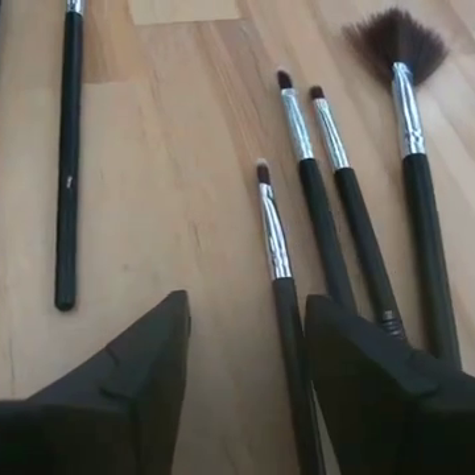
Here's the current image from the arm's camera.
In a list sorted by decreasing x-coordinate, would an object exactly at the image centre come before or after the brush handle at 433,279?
After.
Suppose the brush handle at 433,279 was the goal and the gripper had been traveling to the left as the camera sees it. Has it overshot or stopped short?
Overshot.
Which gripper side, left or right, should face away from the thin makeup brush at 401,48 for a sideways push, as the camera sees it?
Left.
